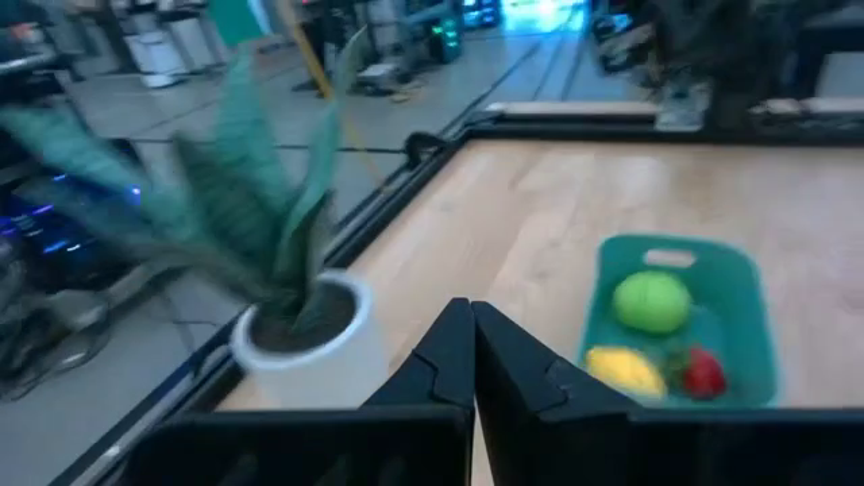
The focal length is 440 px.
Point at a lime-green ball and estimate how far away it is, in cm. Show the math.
Position in the image: (652, 296)
Edge pixels: (652, 272), (652, 332)
Size in the image = 332 - 272 = 60 px
True size ≈ 4.4 cm
Depth = focal length * true size / size in the image = 440 * 4.4 / 60 = 32.3 cm
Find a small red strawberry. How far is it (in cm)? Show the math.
Position in the image: (694, 366)
Edge pixels: (684, 390), (712, 355)
Size in the image = sqrt((712 - 684)^2 + (390 - 355)^2) = 45 px
True size ≈ 2.9 cm
Depth = focal length * true size / size in the image = 440 * 2.9 / 45 = 28.4 cm
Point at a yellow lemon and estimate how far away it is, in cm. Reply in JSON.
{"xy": [618, 366], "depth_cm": 26.6}
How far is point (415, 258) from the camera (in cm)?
46.4
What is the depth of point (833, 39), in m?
0.75
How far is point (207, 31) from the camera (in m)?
5.03
